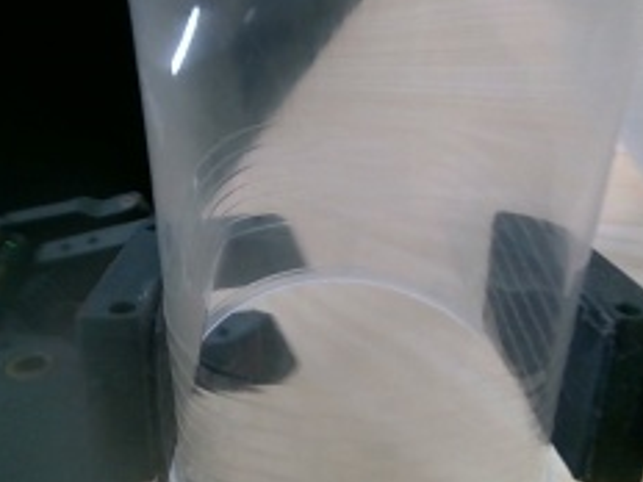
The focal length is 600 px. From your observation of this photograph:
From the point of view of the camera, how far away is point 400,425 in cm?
6.9

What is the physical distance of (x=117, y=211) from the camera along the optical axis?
0.659ft

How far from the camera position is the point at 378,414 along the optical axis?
6.8 centimetres

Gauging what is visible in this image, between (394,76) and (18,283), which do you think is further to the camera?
(18,283)

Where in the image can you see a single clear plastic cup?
[372, 206]

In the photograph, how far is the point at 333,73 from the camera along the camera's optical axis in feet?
0.189

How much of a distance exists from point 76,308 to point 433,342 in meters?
0.160

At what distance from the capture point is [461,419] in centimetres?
7.0

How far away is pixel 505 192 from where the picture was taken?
6.4cm

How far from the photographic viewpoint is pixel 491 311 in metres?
0.068

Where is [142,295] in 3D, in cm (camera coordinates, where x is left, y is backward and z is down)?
(2.1, -7.0, 0.6)

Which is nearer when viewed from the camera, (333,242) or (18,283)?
(333,242)

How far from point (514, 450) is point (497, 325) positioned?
1.8 cm

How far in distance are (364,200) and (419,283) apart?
1.1cm

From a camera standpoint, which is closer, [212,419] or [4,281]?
[212,419]

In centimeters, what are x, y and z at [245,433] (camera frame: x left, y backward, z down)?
(0.9, -6.8, 2.1)

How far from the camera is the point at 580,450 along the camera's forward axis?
3.09 inches
